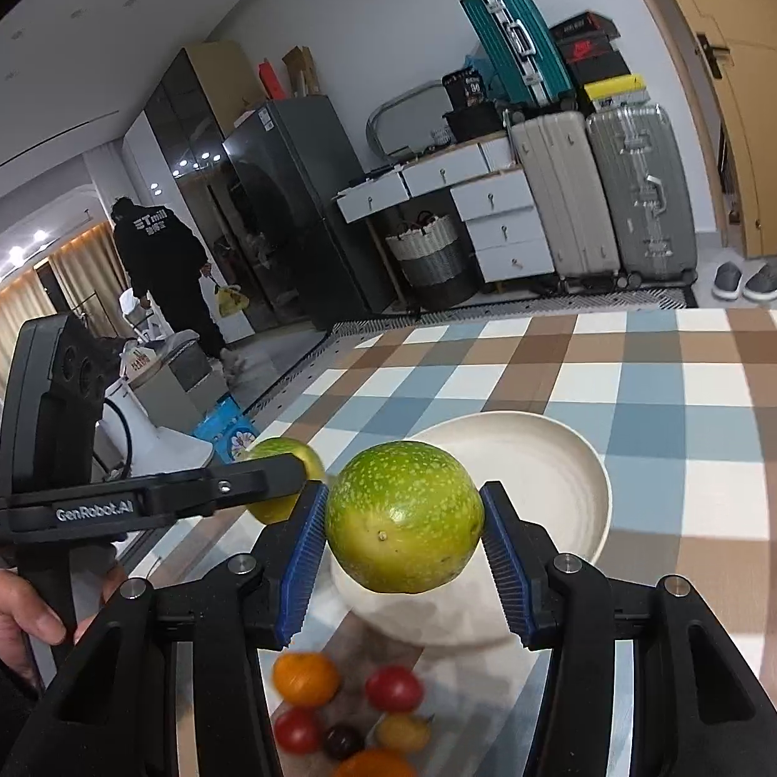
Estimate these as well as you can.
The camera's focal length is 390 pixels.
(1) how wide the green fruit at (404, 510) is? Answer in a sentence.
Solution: It's about 0.044m across.
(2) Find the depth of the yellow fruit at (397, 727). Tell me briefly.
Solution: Close to 0.140m.
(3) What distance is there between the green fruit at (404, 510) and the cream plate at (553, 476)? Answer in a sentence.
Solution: My estimate is 0.203m.
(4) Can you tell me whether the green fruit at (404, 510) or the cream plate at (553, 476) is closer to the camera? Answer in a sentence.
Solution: The green fruit is in front.
